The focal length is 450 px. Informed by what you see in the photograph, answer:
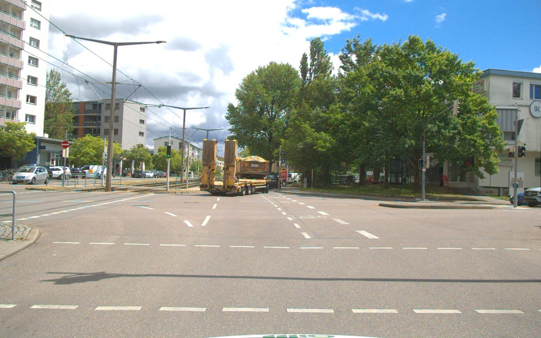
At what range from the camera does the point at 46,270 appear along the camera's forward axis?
6.73 m

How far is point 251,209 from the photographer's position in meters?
18.3

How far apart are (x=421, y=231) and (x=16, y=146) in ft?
154

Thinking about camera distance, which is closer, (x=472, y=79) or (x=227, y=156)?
(x=227, y=156)

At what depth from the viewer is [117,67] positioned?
101 feet

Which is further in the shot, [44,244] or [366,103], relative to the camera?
[366,103]

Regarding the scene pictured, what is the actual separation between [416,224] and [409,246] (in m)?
4.37

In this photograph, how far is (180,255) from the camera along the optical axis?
802cm

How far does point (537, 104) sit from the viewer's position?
40.8 metres

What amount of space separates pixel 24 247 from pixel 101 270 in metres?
2.42

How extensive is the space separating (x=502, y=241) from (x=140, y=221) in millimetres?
9388

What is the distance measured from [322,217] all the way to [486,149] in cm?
2385

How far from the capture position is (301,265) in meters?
7.47

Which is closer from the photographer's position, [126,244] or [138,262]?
[138,262]

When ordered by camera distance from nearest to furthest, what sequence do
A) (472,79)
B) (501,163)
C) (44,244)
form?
1. (44,244)
2. (472,79)
3. (501,163)

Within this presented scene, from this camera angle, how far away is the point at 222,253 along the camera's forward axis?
27.1 ft

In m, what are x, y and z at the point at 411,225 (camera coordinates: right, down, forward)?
(3.96, 1.63, 13.15)

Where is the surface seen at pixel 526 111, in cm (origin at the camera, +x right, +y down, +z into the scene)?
(2253, -468, 4072)

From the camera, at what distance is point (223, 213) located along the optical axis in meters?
16.1

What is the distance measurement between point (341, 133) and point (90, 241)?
119 feet

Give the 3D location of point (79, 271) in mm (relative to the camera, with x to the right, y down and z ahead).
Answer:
(-2851, 1469, 6629)

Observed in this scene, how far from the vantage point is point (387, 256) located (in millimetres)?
8158

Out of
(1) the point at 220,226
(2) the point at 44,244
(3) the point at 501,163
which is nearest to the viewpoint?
(2) the point at 44,244
